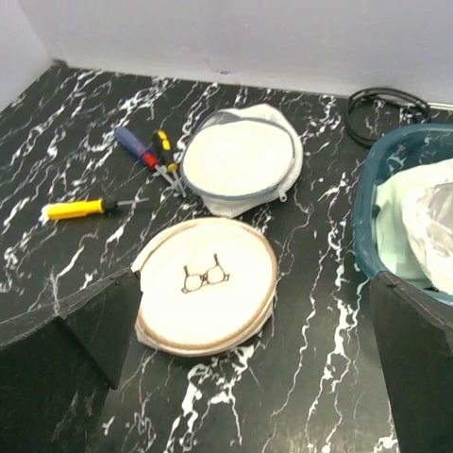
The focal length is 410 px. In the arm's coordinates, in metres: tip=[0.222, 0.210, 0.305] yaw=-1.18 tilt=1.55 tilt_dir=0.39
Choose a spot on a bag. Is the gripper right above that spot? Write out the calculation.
Bag: at (243, 155)
Spot straight below the gripper: (302, 447)
Error right in the picture ≈ -0.058 m
Error up in the picture ≈ 0.361 m
Picture right, in the arm's axes = (cos(yaw), sin(yaw)) = (cos(-1.18), sin(-1.18)) = (0.381, -0.925)
Picture up, in the arm's axes = (-sin(yaw), cos(yaw)) = (0.925, 0.381)
Move = error right * picture right + error up * picture up = -0.058 * (0.381, -0.925) + 0.361 * (0.925, 0.381) = (0.312, 0.191) m
Target = tip + move = (0.222, 0.210) + (0.312, 0.191) = (0.534, 0.401) m
Distance to move = sqrt(0.312^2 + 0.191^2) = 0.366 m
Lined up (within 0.02 m)? 0.366 >= 0.02, so no
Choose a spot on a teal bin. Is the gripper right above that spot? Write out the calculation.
Teal bin: at (421, 143)
Spot straight below the gripper: (302, 447)
Error right in the picture ≈ 0.169 m
Error up in the picture ≈ 0.316 m
Picture right, in the arm's axes = (cos(yaw), sin(yaw)) = (cos(-1.18), sin(-1.18)) = (0.381, -0.925)
Picture up, in the arm's axes = (-sin(yaw), cos(yaw)) = (0.925, 0.381)
Move = error right * picture right + error up * picture up = 0.169 * (0.381, -0.925) + 0.316 * (0.925, 0.381) = (0.357, -0.036) m
Target = tip + move = (0.222, 0.210) + (0.357, -0.036) = (0.579, 0.174) m
Distance to move = sqrt(0.357^2 + (-0.036)^2) = 0.359 m
Lined up (within 0.02 m)? 0.359 >= 0.02, so no
